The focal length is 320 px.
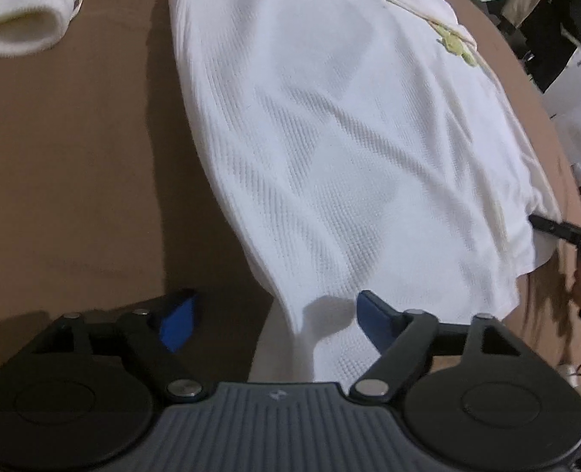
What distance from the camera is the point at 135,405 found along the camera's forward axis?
5.3cm

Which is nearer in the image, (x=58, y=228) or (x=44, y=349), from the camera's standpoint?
(x=44, y=349)

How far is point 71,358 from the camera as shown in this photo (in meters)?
0.063

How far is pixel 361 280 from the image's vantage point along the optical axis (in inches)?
6.63

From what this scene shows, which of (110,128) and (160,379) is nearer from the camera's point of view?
(160,379)

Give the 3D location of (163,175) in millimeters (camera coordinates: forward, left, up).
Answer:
(153, 65, 32)

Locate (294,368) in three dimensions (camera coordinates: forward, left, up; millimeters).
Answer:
(139, -2, -61)

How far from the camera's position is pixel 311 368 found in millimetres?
139

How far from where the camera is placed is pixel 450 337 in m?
0.093

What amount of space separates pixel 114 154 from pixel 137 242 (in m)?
0.049

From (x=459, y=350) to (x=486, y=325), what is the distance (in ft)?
0.042

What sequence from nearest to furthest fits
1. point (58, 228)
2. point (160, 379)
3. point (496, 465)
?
point (496, 465), point (160, 379), point (58, 228)

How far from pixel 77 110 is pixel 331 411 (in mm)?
182

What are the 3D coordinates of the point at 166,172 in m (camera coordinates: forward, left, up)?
(0.154, 0.064, 0.033)

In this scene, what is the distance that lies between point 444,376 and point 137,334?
85 mm

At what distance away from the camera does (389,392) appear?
0.205ft

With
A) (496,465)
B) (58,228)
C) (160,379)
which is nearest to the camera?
(496,465)

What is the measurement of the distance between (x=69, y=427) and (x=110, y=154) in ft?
0.450

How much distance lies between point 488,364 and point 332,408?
0.042 m

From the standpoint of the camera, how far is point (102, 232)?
132 millimetres

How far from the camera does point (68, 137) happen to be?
5.20 inches

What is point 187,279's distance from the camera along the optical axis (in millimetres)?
147
